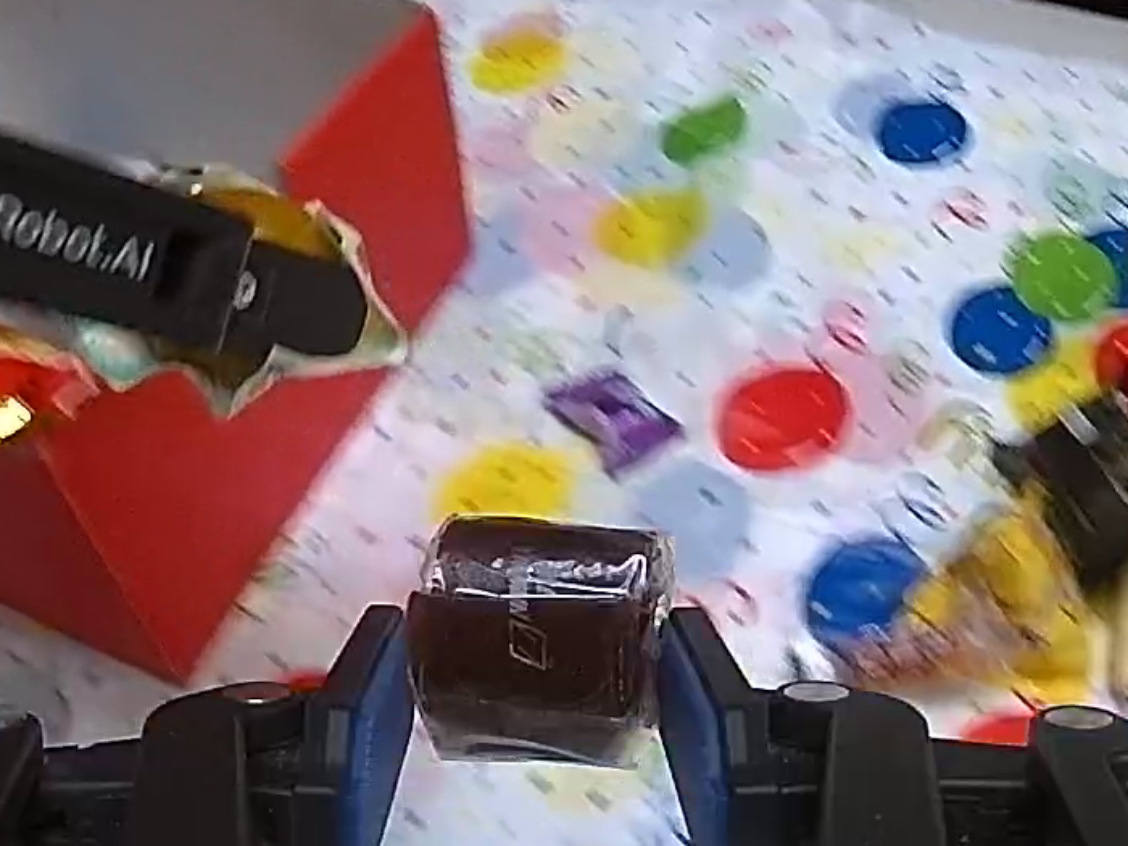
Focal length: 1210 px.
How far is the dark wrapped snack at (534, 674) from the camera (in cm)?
14.2
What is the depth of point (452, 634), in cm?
13.2
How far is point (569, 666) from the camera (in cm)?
13.0
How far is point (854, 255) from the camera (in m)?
0.439
